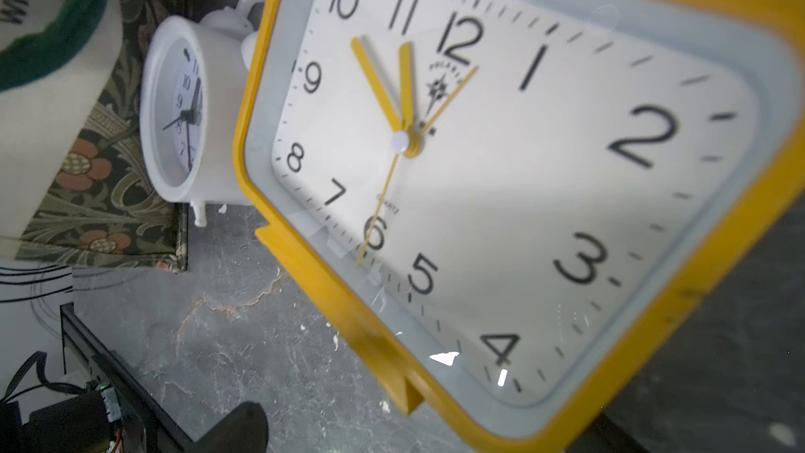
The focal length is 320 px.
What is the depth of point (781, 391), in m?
0.07
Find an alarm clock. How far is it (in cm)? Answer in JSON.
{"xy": [528, 138], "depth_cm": 7.9}
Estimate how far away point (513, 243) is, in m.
0.08
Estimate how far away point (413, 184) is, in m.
0.10
